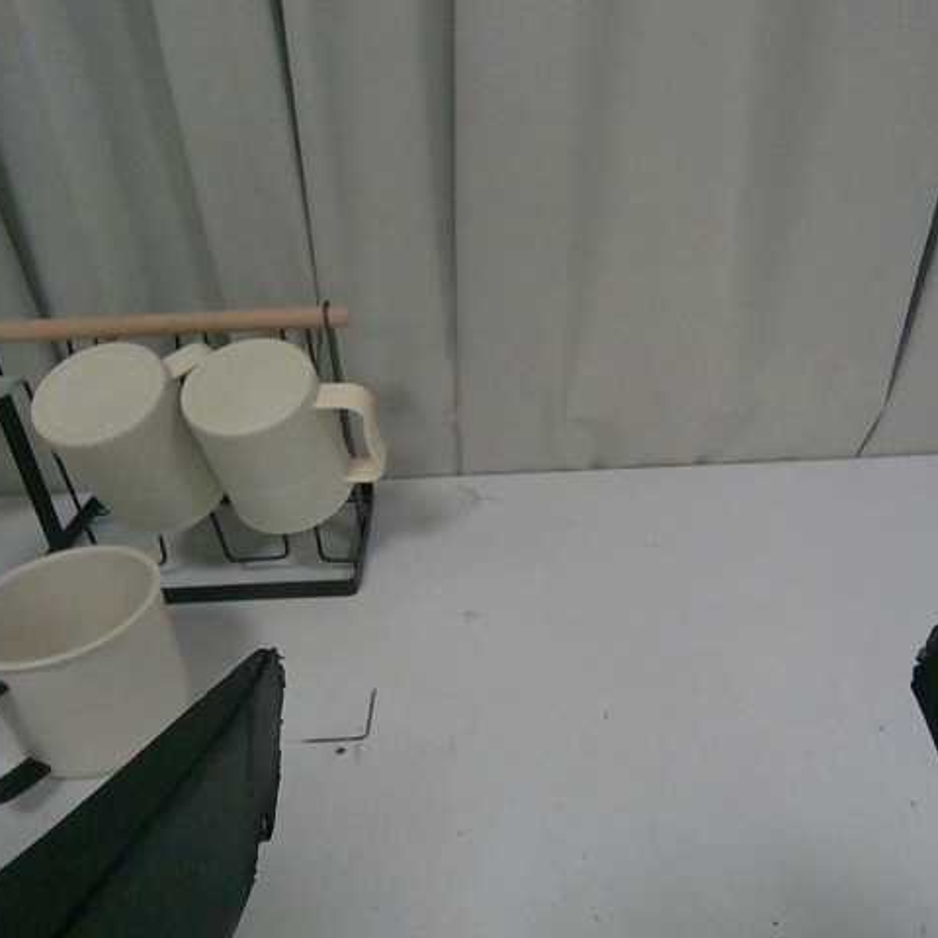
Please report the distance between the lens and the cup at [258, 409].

The z-distance from the camera to the cup at [258, 409] is 16.7 inches.

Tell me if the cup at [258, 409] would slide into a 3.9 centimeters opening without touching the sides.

No

